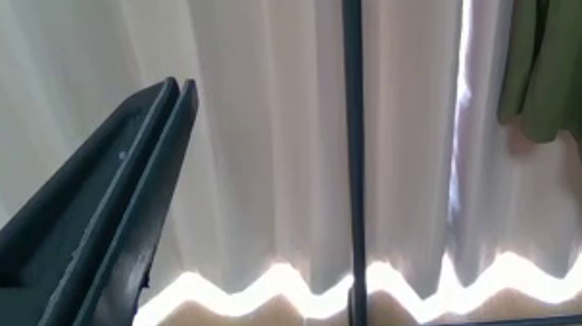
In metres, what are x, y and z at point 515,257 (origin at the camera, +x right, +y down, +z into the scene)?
(0.457, 0.193, 1.251)

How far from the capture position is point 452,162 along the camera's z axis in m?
1.054

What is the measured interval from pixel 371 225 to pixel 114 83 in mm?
533

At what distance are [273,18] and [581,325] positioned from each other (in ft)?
2.708

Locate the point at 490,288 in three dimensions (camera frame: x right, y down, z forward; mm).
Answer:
(405, 255, 1256)

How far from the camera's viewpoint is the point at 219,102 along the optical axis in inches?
39.36

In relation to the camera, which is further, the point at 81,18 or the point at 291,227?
the point at 291,227

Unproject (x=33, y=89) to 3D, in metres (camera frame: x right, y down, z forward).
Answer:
(-0.382, -0.114, 1.003)

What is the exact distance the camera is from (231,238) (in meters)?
1.206

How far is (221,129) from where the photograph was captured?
3.394 ft

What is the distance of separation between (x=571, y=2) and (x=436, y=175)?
382 millimetres

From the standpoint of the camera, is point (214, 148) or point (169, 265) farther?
point (169, 265)

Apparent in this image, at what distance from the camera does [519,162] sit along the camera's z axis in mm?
1078

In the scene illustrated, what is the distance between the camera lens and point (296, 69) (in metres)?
0.975

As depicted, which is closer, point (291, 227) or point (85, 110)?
point (85, 110)

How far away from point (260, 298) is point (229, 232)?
0.206 m

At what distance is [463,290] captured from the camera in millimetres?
1252

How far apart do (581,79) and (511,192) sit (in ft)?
1.096

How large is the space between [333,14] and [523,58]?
0.951ft

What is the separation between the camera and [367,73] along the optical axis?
987 mm

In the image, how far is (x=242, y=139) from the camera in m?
1.067
